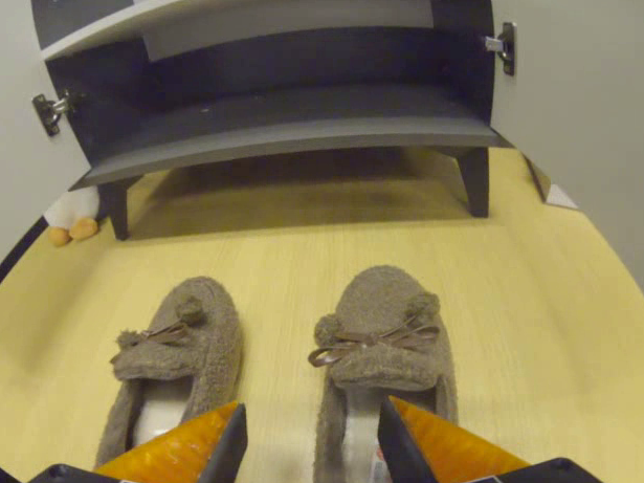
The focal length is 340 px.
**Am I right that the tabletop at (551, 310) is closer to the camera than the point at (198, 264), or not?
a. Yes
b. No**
a

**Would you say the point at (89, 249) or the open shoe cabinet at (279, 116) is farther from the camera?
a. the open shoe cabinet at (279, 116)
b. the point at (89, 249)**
b

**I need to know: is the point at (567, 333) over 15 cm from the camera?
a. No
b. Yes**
b

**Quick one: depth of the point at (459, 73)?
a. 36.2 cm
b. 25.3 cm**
a

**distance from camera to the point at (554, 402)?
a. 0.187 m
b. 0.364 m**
a

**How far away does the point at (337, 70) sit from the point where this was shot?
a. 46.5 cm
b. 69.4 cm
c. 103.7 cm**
a

